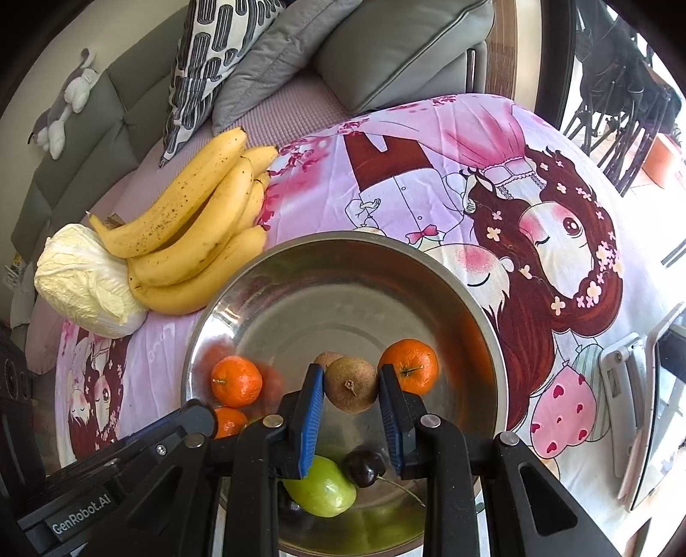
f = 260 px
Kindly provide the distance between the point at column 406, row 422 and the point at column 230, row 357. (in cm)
~15.0 cm.
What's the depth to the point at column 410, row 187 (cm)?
~22.8 cm.
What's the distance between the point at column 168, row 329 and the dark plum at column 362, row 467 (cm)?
~24.4 cm.
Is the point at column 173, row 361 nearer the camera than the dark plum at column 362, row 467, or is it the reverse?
The dark plum at column 362, row 467.
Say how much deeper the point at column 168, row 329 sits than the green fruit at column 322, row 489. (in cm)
~11.5 cm.
